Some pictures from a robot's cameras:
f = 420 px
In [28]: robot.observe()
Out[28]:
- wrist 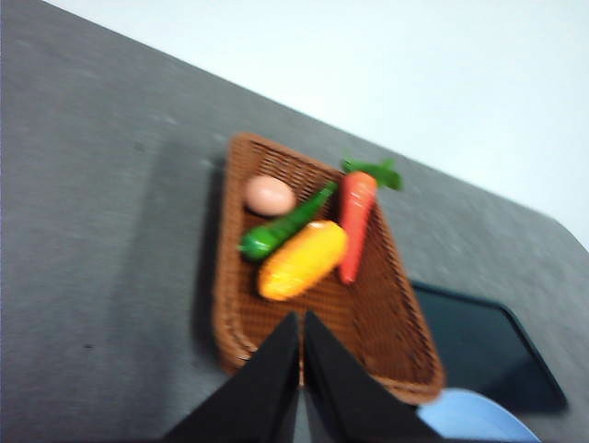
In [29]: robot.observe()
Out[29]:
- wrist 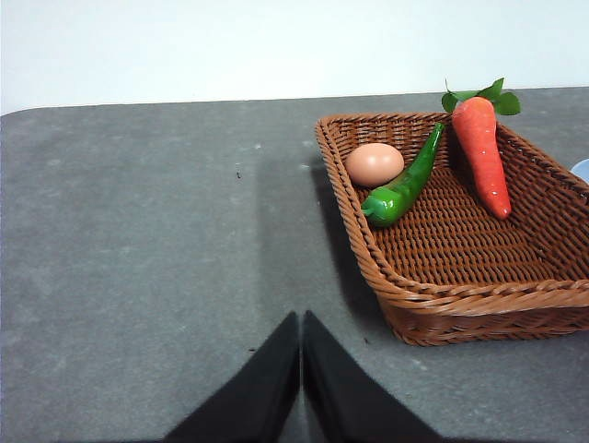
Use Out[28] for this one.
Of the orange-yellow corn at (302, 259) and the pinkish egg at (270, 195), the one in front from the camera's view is the orange-yellow corn.
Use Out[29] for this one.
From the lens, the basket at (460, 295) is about 0.216 m away.
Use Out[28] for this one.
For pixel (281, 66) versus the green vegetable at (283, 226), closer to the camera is the green vegetable at (283, 226).
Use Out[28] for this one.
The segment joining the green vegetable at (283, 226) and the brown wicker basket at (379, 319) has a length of 0.130 m.
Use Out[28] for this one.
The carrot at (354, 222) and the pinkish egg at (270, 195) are 0.099 m apart.
